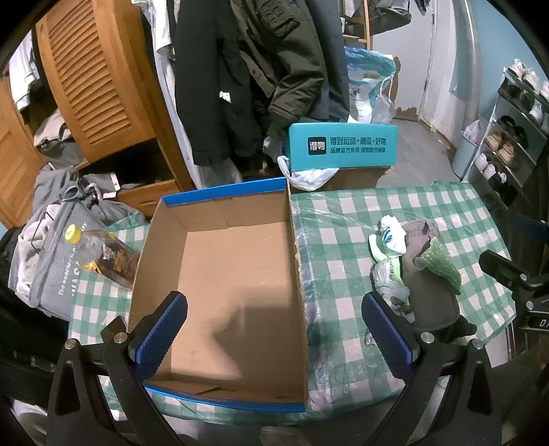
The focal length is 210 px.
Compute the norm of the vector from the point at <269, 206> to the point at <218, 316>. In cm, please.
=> 20.7 cm
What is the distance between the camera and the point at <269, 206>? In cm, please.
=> 36.3 cm
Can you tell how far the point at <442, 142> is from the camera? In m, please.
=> 1.216 m
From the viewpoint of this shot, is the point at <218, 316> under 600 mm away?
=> Yes
